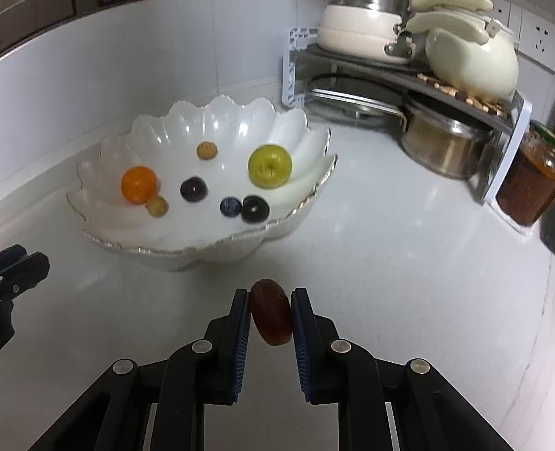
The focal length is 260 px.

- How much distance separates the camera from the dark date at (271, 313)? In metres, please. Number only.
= 0.111
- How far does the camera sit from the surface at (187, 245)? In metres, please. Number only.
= 0.238
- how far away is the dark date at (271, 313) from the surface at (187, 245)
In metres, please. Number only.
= 0.153
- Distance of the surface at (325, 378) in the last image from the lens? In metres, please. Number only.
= 0.066
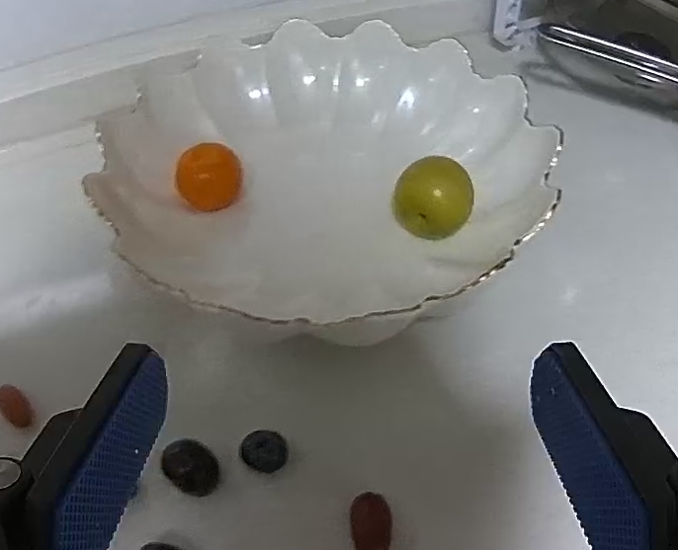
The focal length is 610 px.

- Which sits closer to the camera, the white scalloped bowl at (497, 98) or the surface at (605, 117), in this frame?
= white scalloped bowl at (497, 98)
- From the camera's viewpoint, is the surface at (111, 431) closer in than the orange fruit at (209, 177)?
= yes
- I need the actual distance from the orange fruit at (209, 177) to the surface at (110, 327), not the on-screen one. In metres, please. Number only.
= 0.111
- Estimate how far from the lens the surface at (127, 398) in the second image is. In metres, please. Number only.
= 0.097
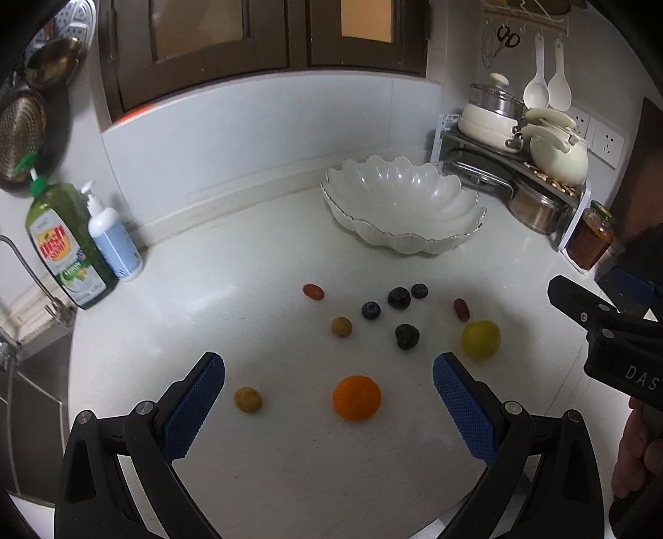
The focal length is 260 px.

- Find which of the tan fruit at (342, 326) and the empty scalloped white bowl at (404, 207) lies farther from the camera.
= empty scalloped white bowl
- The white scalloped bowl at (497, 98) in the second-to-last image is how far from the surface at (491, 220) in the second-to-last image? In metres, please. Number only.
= 0.094
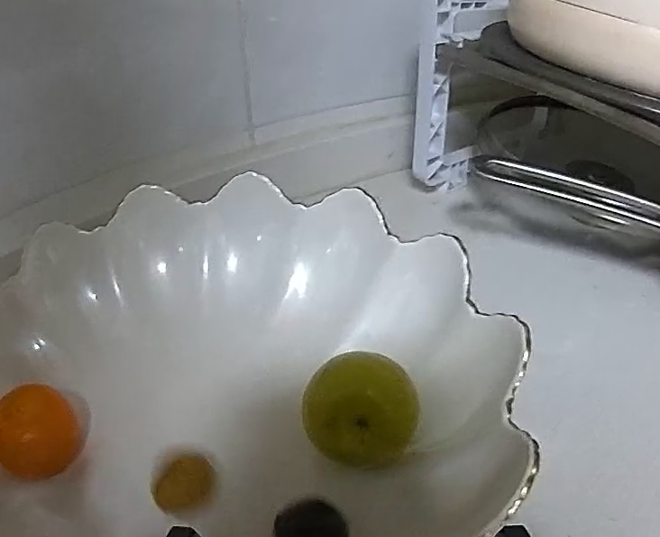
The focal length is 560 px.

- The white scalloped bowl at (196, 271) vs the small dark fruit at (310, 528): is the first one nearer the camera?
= no
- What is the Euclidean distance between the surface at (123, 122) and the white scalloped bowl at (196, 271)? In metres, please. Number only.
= 0.125
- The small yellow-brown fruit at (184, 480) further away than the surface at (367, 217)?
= no
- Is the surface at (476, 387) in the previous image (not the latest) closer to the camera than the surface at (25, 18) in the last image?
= yes
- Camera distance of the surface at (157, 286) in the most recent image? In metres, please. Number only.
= 0.300
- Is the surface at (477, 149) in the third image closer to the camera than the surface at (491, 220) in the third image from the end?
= no
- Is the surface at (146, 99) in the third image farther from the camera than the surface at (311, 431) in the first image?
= yes
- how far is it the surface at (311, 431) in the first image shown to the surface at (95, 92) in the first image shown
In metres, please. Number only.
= 0.472
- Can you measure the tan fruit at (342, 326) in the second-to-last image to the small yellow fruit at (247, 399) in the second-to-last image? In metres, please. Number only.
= 0.127
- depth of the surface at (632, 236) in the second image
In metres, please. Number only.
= 0.380
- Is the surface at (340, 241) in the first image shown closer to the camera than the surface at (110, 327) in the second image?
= yes
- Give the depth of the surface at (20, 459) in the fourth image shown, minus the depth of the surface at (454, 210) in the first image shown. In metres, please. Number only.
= -0.080
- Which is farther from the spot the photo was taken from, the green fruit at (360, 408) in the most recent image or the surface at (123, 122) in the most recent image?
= surface at (123, 122) in the most recent image
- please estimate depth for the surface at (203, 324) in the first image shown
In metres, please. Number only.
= 0.191
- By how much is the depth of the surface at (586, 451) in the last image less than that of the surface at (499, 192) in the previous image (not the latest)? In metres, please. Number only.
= 0.320
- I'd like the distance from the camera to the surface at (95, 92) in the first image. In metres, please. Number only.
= 0.290
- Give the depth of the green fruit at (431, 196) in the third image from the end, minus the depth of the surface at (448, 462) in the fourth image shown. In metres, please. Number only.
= 0.152
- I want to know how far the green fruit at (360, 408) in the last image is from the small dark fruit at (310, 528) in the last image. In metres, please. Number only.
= 0.049
